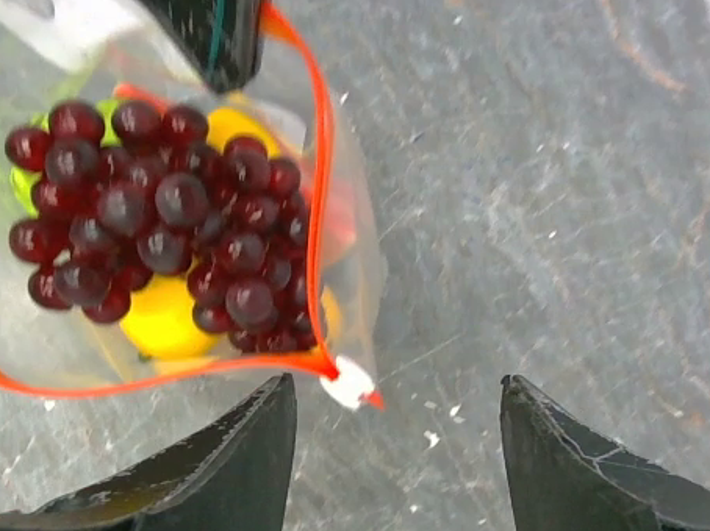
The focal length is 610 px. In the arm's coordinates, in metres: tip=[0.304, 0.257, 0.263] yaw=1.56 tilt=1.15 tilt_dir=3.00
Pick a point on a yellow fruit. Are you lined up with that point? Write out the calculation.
Yellow fruit: pixel (160, 327)
Where the gripper would land if it went straight down: (280, 432)
Gap right in the picture ≈ -0.064 m
Gap up in the picture ≈ 0.033 m
Picture right, in the arm's axes = (cos(yaw), sin(yaw)) = (cos(1.56), sin(1.56)) = (0.011, 1.000)
Picture up, in the arm's axes = (-sin(yaw), cos(yaw)) = (-1.000, 0.011)
Move = gap right × picture right + gap up × picture up = -0.064 × (0.011, 1.000) + 0.033 × (-1.000, 0.011) = (-0.034, -0.064) m
New position = tip + move = (0.304, 0.257) + (-0.034, -0.064) = (0.270, 0.193) m
Distance to move = √((-0.034)² + (-0.064)²) = 0.072 m
Lined up (within 0.02 m)? 0.072 ≥ 0.02, so no
